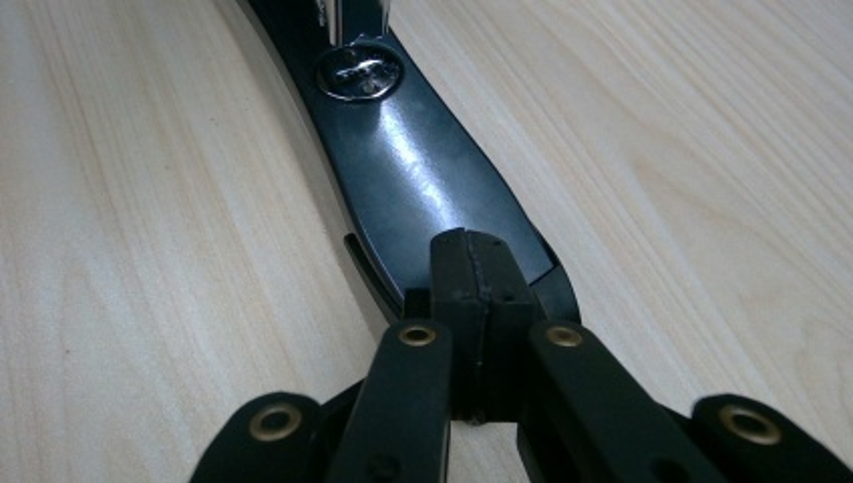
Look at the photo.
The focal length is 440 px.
[INFO] true width of the round metal plate located at [355, 71]: 26 millimeters
[INFO] depth to the round metal plate located at [355, 71]: 136 millimeters
